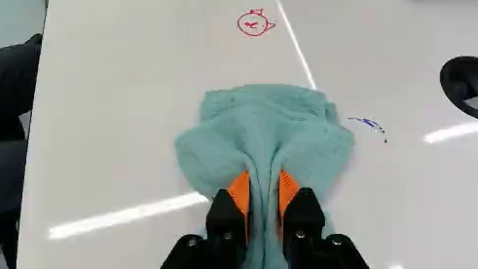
Does the small red doodle at <253, 22> fit in 7 cm of space side to side?
A: No B: Yes
B
Please tell me the depth of the small red doodle at <253, 22> as seen from the camera.
A: 31 cm B: 46 cm
A
In this picture, how far from the camera is the towel at <262, 130>?
A: 59 cm B: 97 cm C: 35 cm D: 21 cm
D
